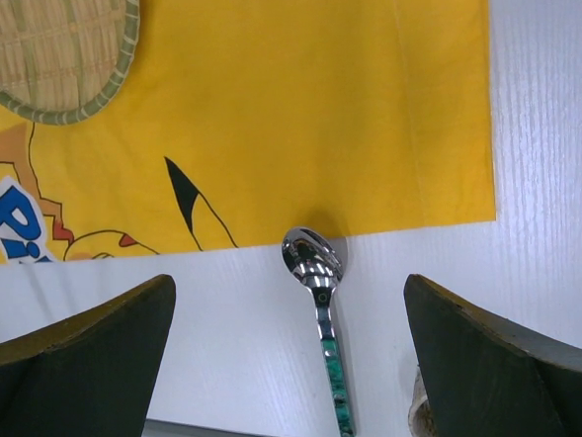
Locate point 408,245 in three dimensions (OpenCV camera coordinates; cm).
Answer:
(7.8, 1.8, 25.5)

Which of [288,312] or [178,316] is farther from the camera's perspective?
[178,316]

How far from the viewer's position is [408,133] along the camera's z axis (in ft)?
0.748

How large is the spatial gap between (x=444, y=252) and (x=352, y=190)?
72 mm

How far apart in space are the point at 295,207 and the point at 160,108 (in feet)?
0.387

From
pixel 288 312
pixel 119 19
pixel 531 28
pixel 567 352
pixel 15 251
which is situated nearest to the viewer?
pixel 567 352

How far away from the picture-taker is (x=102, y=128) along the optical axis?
29.5cm

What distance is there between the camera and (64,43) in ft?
0.899

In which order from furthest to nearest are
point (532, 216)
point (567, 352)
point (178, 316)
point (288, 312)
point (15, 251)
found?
point (15, 251) > point (178, 316) > point (288, 312) > point (532, 216) > point (567, 352)

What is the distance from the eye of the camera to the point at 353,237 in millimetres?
266

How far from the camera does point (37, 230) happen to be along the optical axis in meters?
0.367

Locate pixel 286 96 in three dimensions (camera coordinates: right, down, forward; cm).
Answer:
(-0.3, -7.6, 24.4)

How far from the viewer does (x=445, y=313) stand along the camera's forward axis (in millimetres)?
108

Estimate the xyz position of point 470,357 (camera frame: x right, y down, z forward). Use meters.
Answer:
(0.044, 0.034, 0.092)

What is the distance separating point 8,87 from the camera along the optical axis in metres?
0.293

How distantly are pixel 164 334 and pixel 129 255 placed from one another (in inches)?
8.80

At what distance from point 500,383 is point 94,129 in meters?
0.310

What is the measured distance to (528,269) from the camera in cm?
23.5

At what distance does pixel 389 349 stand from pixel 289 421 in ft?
0.446

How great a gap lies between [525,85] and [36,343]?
0.235 meters

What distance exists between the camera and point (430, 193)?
9.32 inches

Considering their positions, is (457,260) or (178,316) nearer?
(457,260)

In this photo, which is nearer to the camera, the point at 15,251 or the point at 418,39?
the point at 418,39
